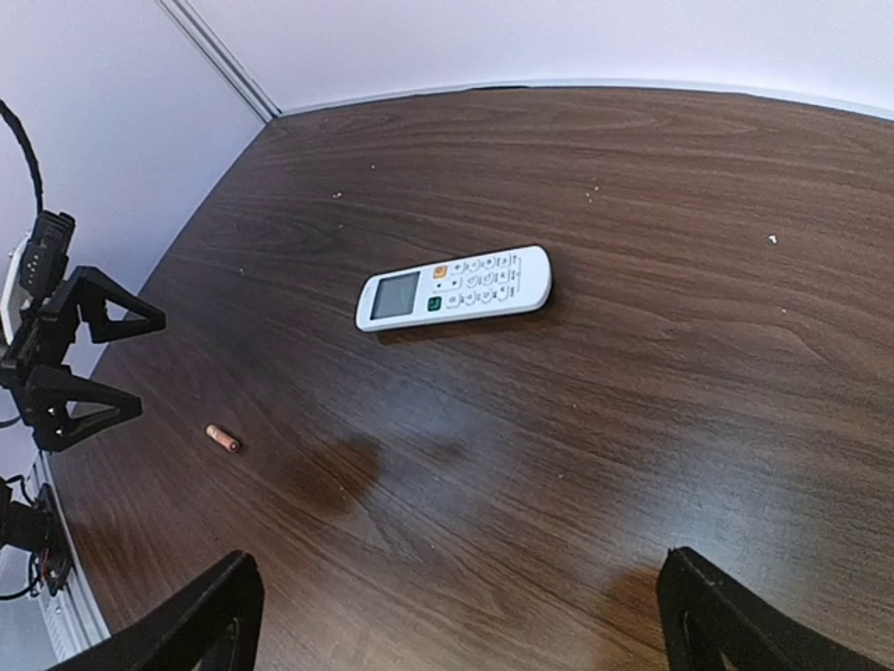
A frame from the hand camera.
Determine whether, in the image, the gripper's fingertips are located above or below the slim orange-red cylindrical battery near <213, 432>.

In the image, the gripper's fingertips are below the slim orange-red cylindrical battery near <213, 432>.

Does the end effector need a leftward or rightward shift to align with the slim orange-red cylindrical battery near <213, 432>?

For the slim orange-red cylindrical battery near <213, 432>, it's left.

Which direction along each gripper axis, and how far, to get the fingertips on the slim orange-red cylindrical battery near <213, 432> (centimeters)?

In the tool frame, the offset from the fingertips to the slim orange-red cylindrical battery near <213, 432> is 21.2 centimeters to the left, 14.1 centimeters down and 24.2 centimeters forward.

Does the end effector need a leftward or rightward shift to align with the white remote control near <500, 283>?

For the white remote control near <500, 283>, it's right.

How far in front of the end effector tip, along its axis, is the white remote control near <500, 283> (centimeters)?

22.4 centimeters or so.

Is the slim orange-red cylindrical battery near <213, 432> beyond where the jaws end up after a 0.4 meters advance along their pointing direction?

No.

